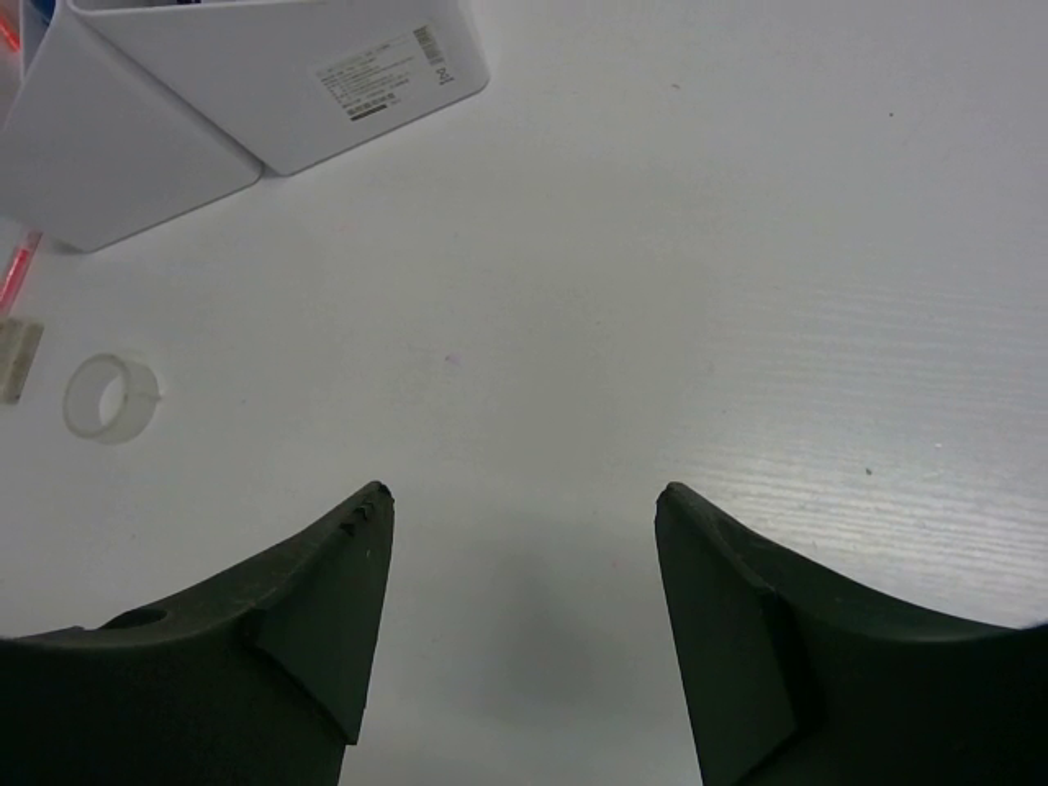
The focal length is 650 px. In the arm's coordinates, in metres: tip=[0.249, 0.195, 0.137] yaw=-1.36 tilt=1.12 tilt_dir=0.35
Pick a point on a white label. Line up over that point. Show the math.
White label: pixel (372, 81)
Spot straight below the gripper: (622, 530)
Gap right in the image ≈ -0.113 m
Gap up in the image ≈ 0.232 m
Image right, in the arm's axes = (cos(yaw), sin(yaw)) = (cos(-1.36), sin(-1.36)) = (0.209, -0.978)
Image up, in the arm's axes = (-sin(yaw), cos(yaw)) = (0.978, 0.209)
Move = gap right * image right + gap up * image up = -0.113 * (0.209, -0.978) + 0.232 * (0.978, 0.209) = (0.203, 0.159) m
Goal = tip + move = (0.249, 0.195) + (0.203, 0.159) = (0.452, 0.354) m
Length of the move = sqrt(0.203^2 + 0.159^2) = 0.258 m
Lined up to begin with (within 0.02 m)? 0.258 >= 0.02, so no
